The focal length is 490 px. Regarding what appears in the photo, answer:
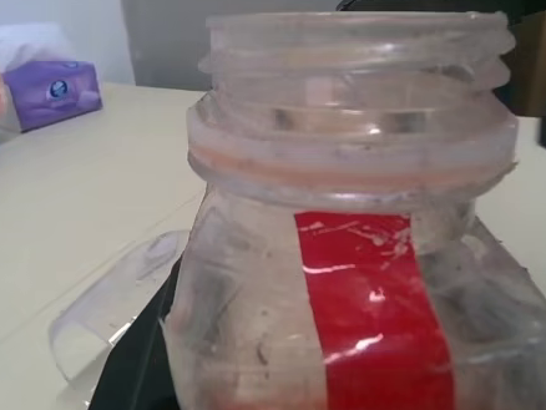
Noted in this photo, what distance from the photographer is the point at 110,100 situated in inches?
28.43

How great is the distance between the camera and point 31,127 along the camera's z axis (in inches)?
23.53

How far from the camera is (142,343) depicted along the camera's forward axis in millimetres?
68

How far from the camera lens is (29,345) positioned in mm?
261

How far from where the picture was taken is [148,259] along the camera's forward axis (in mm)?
233

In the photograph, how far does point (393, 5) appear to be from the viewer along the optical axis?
108 mm

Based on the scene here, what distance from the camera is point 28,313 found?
0.286 meters
